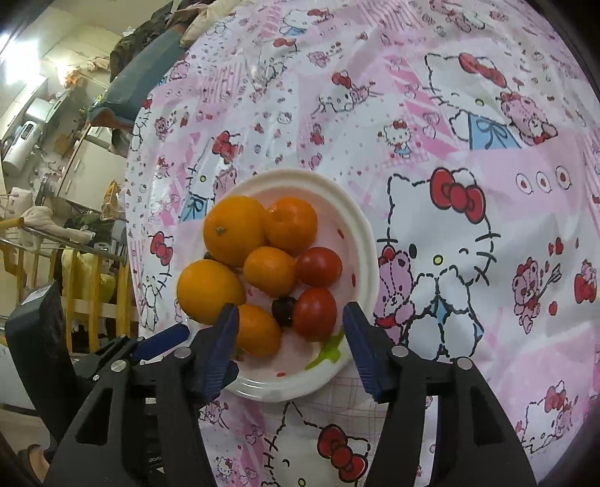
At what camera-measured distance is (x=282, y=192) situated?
7.86 inches

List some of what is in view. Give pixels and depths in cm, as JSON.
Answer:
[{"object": "red tomato", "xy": [314, 314], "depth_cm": 14.7}, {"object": "white plate", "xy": [360, 232], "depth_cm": 15.0}, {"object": "pink Hello Kitty tablecloth", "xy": [469, 195], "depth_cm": 11.8}]

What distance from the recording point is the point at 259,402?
17.6 cm

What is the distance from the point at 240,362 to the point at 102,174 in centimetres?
260.6

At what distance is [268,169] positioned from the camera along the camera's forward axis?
222 millimetres

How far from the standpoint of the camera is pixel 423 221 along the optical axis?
137mm

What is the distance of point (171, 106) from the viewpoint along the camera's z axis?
344mm

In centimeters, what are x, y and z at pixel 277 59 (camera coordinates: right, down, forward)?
(-2.0, -27.9, 25.5)

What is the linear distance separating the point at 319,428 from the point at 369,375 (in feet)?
0.389

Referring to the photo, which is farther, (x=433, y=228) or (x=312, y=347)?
(x=312, y=347)

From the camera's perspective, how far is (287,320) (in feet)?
0.557

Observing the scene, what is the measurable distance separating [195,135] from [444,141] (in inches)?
13.65

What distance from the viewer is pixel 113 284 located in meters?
1.397

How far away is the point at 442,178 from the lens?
131 mm

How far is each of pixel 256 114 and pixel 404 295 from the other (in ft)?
0.827

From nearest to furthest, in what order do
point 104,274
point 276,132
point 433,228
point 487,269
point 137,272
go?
point 487,269
point 433,228
point 276,132
point 137,272
point 104,274

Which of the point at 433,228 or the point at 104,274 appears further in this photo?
the point at 104,274

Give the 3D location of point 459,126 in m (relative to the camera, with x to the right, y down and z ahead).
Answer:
(0.133, -0.098, 0.127)
